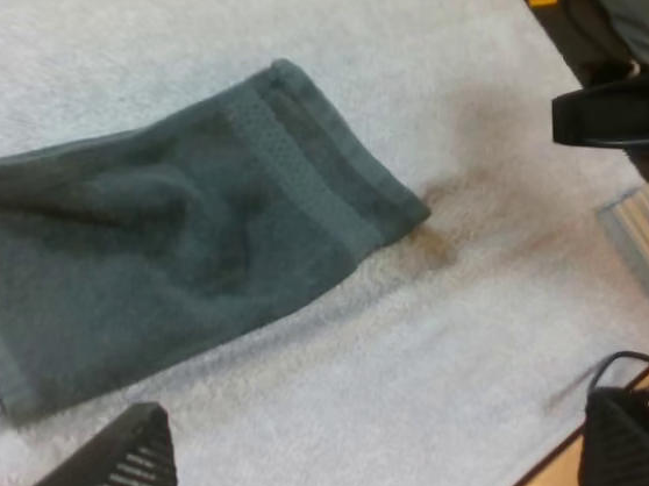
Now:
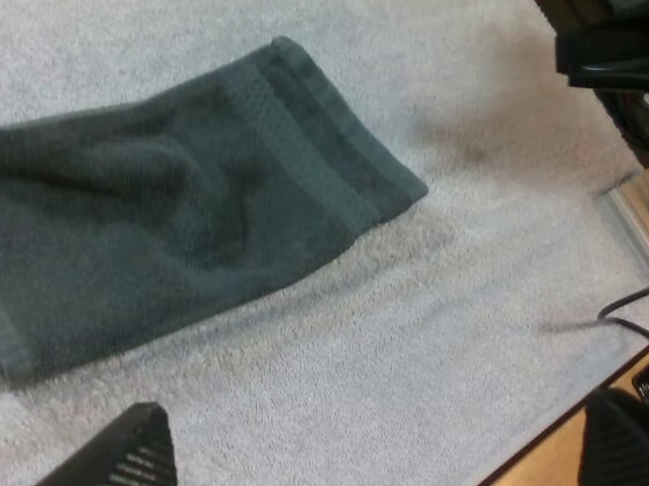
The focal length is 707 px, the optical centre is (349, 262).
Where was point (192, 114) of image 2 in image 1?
[193, 140]
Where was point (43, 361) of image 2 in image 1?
[47, 398]
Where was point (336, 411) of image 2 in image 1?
[342, 439]
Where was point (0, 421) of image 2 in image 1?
[4, 461]
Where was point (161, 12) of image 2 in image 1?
[159, 37]
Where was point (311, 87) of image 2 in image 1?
[311, 110]
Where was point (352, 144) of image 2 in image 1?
[354, 167]
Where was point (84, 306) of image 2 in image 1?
[86, 340]
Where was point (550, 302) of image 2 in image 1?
[555, 321]
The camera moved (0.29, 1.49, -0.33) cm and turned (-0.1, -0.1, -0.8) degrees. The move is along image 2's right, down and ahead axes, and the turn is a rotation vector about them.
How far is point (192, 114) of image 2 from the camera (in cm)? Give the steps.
Same point in image 1: (193, 140)
Lens distortion: small
With the camera's turn undone = (193, 140) rotated by (0.1, 0.1, 0.8) degrees = (196, 137)
Disparity in y = 137 - 114 = 23 px
Pixels from centre = 137 - 262 = -125 px
Depth = (focal length * move down - pixels from centre * move ahead) / disparity = (707 * 1.49 - (-125) * (-0.33)) / 23 = (1053.43 - 41.25) / 23 = 1012.18 / 23 = 44.0 cm
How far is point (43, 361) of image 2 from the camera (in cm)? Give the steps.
Same point in image 1: (47, 398)
Lens distortion: small
With the camera's turn undone = (47, 398) rotated by (0.1, 0.1, 0.8) degrees = (47, 392)
Disparity in y = 392 - 361 = 31 px
Pixels from centre = 392 - 262 = 130 px
Depth = (focal length * move down - pixels from centre * move ahead) / disparity = (707 * 1.49 - 130 * (-0.33)) / 31 = (1053.43 - (-42.9)) / 31 = 1096.33 / 31 = 35.4 cm
